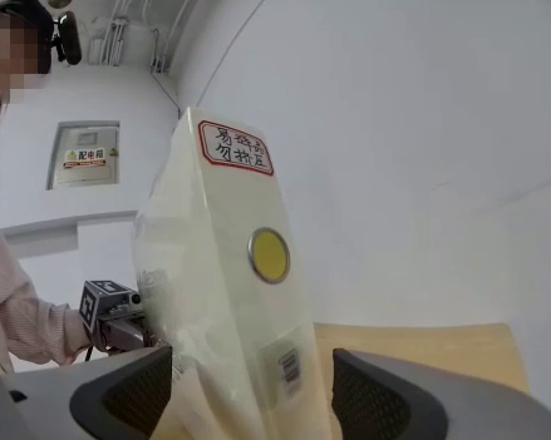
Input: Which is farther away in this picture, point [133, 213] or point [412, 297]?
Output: Point [133, 213]
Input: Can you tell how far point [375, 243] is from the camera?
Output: ~443 mm
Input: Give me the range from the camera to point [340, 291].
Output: ~512 mm
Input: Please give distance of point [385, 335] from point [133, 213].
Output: ~1231 mm
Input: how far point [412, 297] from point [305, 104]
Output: ~598 mm
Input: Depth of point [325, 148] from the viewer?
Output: ~525 mm
